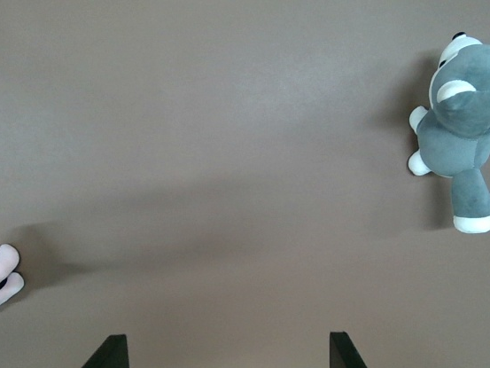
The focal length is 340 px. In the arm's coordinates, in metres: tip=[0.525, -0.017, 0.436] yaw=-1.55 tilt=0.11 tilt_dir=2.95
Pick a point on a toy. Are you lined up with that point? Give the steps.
Toy: pixel (481, 86)
Where the gripper would land: (248, 192)
Error right in the picture ≈ 0.284 m
Error up in the picture ≈ 0.150 m
Picture right, in the arm's axes = (cos(yaw), sin(yaw)) = (cos(-1.55), sin(-1.55)) = (0.021, -1.000)
Picture up, in the arm's axes = (-sin(yaw), cos(yaw)) = (1.000, 0.021)
Move = error right × picture right + error up × picture up = 0.284 × (0.021, -1.000) + 0.150 × (1.000, 0.021) = (0.156, -0.281) m
Goal = tip + move = (0.525, -0.017) + (0.156, -0.281) = (0.681, -0.298) m
Distance to move = √(0.156² + (-0.281)²) = 0.321 m
Lined up (within 0.02 m)? 0.321 ≥ 0.02, so no
